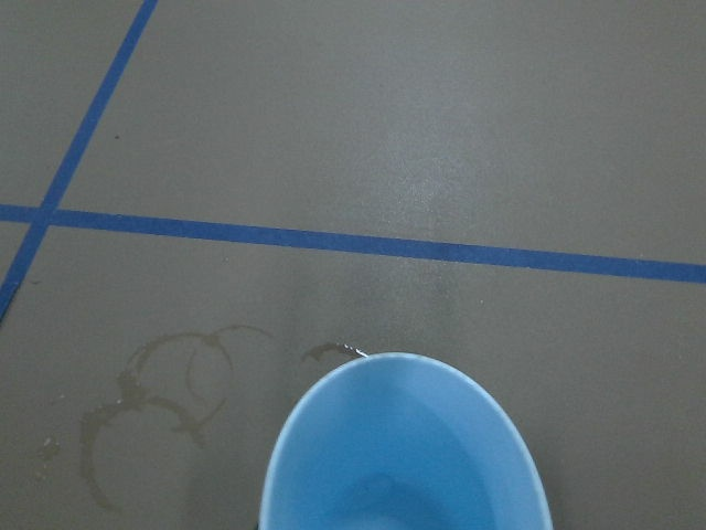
The surface at x=598, y=374 lies at roughly 22 cm from the camera.
The additional distance from the camera to the surface at x=395, y=156, beyond the surface at x=468, y=325, is 5 cm.
The z-distance from the camera to the surface at x=520, y=77 is 31 cm.
From the viewpoint of this photo, the surface at x=558, y=156 is 28 cm away.
